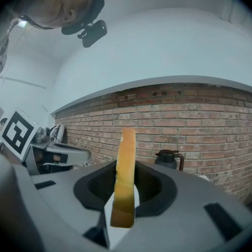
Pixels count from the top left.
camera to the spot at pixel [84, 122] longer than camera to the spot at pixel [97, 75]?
Yes
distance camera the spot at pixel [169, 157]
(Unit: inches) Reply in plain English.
In this image, the depth of the spot at pixel [169, 157] is roughly 13.7 in.
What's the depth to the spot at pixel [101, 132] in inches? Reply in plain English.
From the lens, the spot at pixel [101, 132] is about 29.4 in away.
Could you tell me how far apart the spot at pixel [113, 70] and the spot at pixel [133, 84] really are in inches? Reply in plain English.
The segment joining the spot at pixel [113, 70] and the spot at pixel [133, 84] has a length of 9.0 in.
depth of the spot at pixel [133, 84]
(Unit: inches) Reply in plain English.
Looking through the camera, the spot at pixel [133, 84] is about 19.8 in away.
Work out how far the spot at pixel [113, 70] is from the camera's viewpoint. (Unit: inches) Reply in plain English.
The distance from the camera to the spot at pixel [113, 70] comes out to 21.1 in.
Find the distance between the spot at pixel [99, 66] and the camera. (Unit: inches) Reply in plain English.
The distance between the lens and the spot at pixel [99, 66] is 24.3 in.
